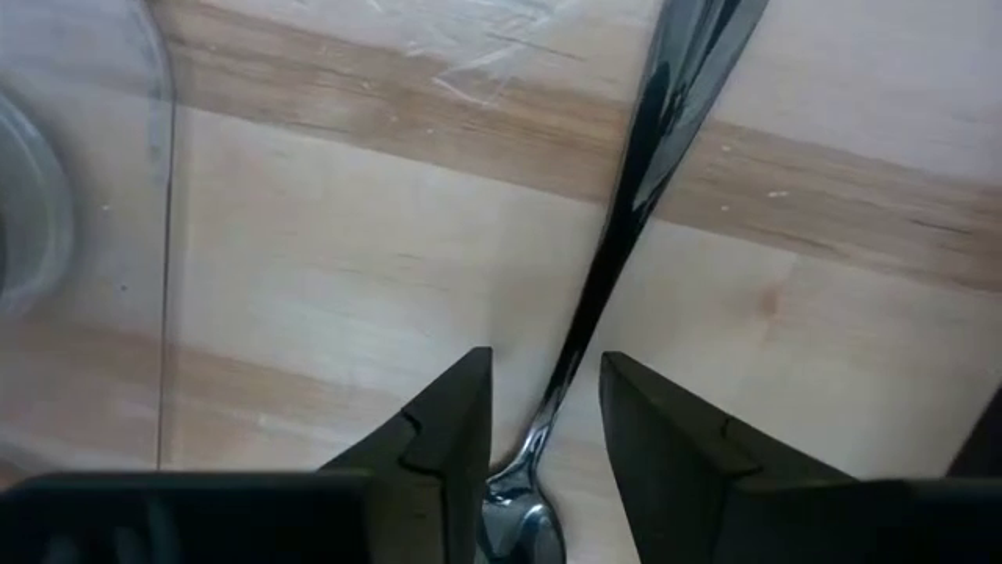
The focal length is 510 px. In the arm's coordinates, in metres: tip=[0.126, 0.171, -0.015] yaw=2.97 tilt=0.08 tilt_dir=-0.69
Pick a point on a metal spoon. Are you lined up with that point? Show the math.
Metal spoon: pixel (705, 28)
Spot straight below the gripper: (549, 361)
Gap right in the picture: about 0.025 m
Gap up in the picture: about 0.066 m
Picture right, in the arm's axes = (cos(yaw), sin(yaw)) = (cos(2.97), sin(2.97)) = (-0.985, 0.171)
Picture up, in the arm's axes = (-sin(yaw), cos(yaw)) = (-0.171, -0.985)
Move = gap right * picture right + gap up * picture up = 0.025 * (-0.985, 0.171) + 0.066 * (-0.171, -0.985) = (-0.036, -0.061) m
Goal = tip + move = (0.126, 0.171) + (-0.036, -0.061) = (0.090, 0.110) m
Length of the move = sqrt((-0.036)^2 + (-0.061)^2) = 0.071 m
Lined up (within 0.02 m)? 0.071 >= 0.02, so no
